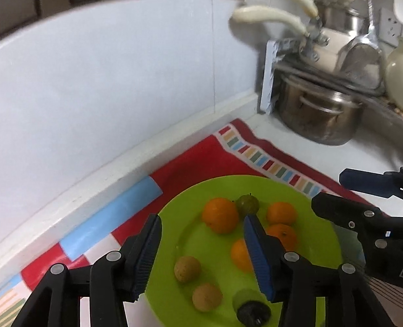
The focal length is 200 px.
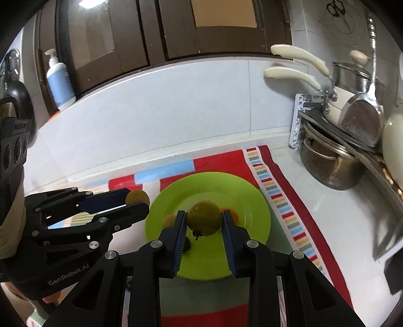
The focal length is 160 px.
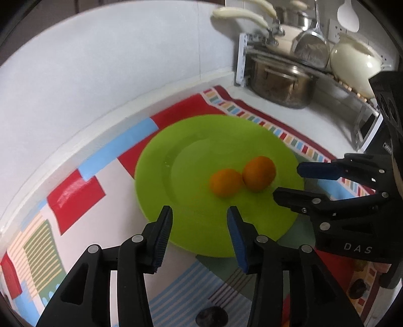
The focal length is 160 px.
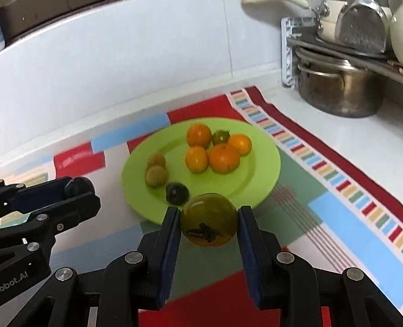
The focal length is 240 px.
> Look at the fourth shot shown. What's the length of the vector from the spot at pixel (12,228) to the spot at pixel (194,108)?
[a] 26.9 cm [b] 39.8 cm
[b] 39.8 cm
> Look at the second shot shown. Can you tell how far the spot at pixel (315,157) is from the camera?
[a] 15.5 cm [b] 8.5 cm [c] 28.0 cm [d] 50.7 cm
[c] 28.0 cm
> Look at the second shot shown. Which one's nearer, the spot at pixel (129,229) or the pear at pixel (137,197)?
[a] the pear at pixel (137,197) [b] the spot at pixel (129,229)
[a] the pear at pixel (137,197)
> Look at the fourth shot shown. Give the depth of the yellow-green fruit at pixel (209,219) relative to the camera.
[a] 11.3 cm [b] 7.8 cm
[a] 11.3 cm
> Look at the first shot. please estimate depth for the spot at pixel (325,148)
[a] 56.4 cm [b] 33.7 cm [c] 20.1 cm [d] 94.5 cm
[b] 33.7 cm
